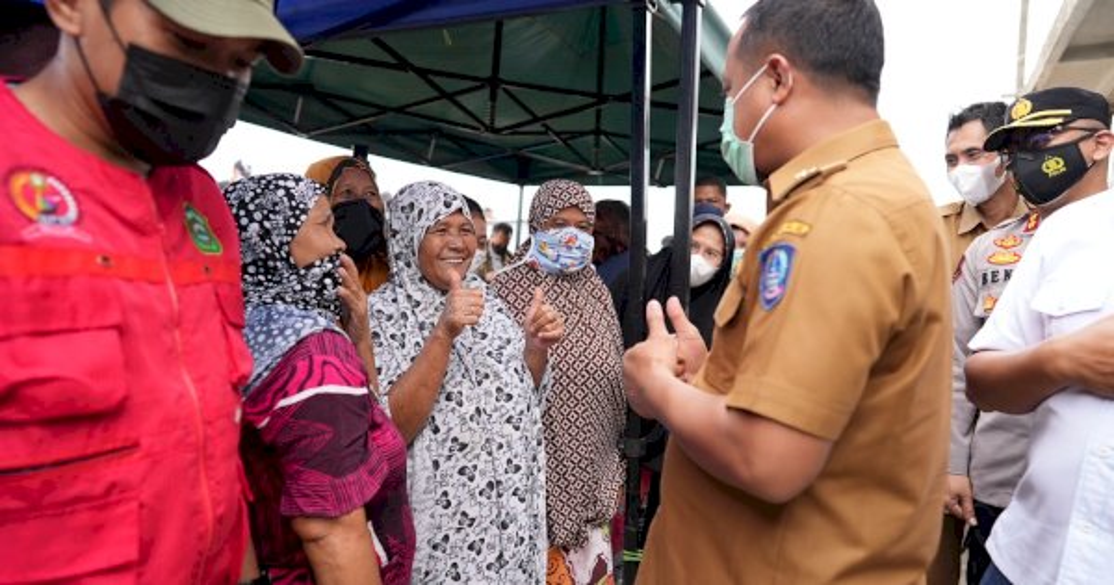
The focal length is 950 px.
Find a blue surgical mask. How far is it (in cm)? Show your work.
Pixel: (738, 145)
Edges: (739, 179), (762, 65)
Apparent size = √((762 − 739)² + (179 − 65)²) = 116 px
Real size ≈ 14.2 cm
Depth = focal length × real size ÷ apparent size = 950 × 14.2 ÷ 116 = 116.3 cm
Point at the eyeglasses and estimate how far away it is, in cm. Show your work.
Pixel: (1040, 140)
Edges: (1003, 151), (1101, 129)
Apparent size = √((1101 − 1003)² + (151 − 129)²) = 100 px
Real size ≈ 17.4 cm
Depth = focal length × real size ÷ apparent size = 950 × 17.4 ÷ 100 = 165.3 cm
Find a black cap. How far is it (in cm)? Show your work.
Pixel: (1049, 112)
Edges: (983, 143), (1105, 99)
Apparent size = √((1105 − 983)² + (143 − 99)²) = 130 px
Real size ≈ 22.2 cm
Depth = focal length × real size ÷ apparent size = 950 × 22.2 ÷ 130 = 162.2 cm
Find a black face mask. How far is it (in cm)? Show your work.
Pixel: (1048, 171)
Edges: (1014, 184), (1083, 158)
Apparent size = √((1083 − 1014)² + (184 − 158)²) = 74 px
Real size ≈ 12.5 cm
Depth = focal length × real size ÷ apparent size = 950 × 12.5 ÷ 74 = 160.5 cm
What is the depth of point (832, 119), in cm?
106.8
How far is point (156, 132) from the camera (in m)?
0.964
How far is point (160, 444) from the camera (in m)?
0.962
